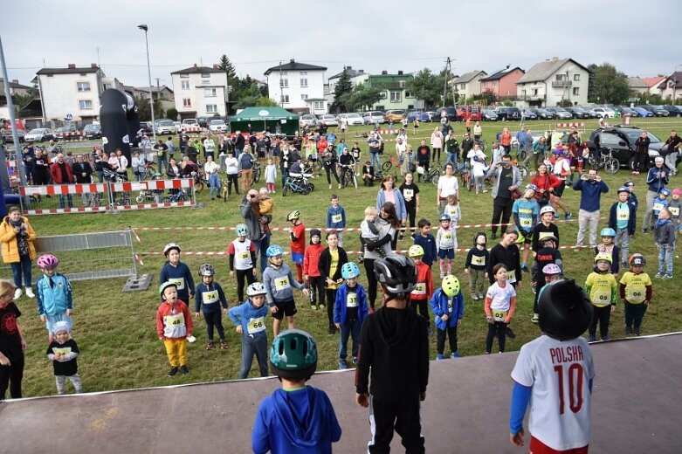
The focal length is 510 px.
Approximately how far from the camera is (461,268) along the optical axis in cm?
1120

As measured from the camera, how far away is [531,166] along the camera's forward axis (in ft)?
79.3

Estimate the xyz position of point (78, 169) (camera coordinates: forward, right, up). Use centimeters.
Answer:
(2002, -1040, 226)

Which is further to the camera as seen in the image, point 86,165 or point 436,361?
point 86,165

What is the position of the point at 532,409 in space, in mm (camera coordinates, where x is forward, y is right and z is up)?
(3498, 1322, -1259)

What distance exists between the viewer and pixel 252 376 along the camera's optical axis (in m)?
7.09

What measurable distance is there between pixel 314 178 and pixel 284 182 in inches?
135

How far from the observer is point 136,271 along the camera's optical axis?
11109 millimetres

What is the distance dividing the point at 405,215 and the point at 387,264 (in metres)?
7.73

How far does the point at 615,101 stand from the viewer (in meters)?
77.9

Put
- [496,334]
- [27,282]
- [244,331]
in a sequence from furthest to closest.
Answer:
[27,282] → [496,334] → [244,331]

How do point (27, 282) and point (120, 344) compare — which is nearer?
point (120, 344)

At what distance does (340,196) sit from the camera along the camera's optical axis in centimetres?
1944

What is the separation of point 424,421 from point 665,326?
208 inches

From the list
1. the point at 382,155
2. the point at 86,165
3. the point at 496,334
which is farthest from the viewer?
the point at 382,155

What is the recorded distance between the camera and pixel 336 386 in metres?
5.94

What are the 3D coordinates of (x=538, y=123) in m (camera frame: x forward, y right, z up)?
(45.44, 17.72, 9.29)

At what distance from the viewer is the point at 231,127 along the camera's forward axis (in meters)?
39.1

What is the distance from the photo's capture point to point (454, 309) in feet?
23.1

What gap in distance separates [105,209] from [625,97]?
80.8 metres

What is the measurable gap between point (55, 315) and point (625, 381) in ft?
25.3

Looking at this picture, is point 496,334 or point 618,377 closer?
point 618,377

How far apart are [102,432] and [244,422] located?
1.45 metres
